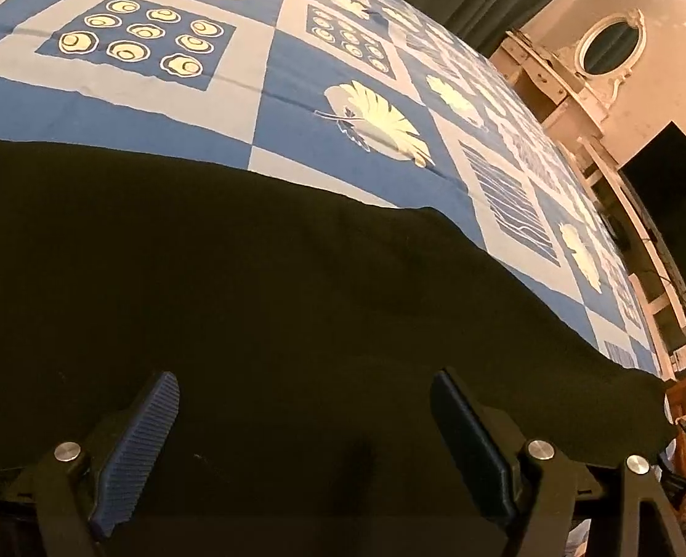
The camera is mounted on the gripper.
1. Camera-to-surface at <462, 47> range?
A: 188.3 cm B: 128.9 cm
B
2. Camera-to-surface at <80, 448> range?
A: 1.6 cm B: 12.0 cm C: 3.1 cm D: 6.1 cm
D
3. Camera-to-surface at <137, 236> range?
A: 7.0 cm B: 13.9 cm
B
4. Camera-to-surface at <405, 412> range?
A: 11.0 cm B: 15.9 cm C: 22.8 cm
B
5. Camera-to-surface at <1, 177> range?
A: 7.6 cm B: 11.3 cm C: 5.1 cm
B
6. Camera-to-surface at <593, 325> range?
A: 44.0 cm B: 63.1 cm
A
